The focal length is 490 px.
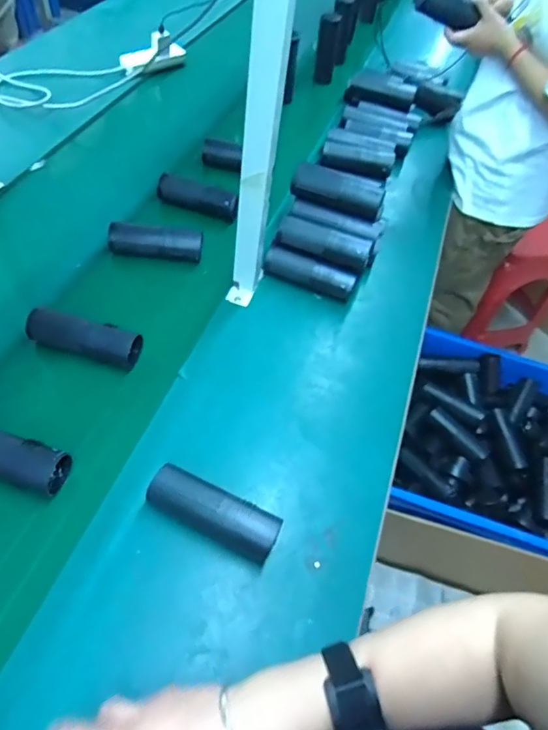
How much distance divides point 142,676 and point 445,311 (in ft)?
3.863

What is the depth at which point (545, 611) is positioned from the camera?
0.329 metres

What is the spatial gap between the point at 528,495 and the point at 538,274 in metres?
0.695

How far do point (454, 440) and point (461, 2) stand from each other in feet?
3.102

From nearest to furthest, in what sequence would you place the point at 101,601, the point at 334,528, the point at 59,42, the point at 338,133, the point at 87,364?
the point at 101,601
the point at 334,528
the point at 87,364
the point at 338,133
the point at 59,42

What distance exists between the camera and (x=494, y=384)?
133.0 centimetres

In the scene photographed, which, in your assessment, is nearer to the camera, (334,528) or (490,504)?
(334,528)

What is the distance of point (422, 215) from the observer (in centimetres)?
106.4

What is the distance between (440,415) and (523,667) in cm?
97.2

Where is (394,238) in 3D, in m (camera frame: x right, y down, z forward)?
(0.243, -0.255, 0.991)

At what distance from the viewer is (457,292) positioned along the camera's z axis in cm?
135.5

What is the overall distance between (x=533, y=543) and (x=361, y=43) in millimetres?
1650

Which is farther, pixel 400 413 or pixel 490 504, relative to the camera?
pixel 490 504

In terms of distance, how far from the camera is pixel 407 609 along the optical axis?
3.941 feet

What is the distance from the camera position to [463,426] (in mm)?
1232

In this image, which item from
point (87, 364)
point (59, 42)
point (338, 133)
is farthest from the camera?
point (59, 42)

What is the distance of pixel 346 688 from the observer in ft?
1.119

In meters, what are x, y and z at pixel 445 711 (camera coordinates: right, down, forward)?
(0.115, 0.232, 0.328)

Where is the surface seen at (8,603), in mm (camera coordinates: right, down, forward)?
(-314, 282, 581)

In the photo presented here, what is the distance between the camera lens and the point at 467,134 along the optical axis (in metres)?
1.117

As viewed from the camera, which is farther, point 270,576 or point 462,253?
point 462,253

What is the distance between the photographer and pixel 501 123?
1051 mm

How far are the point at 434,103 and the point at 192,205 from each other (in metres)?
0.725
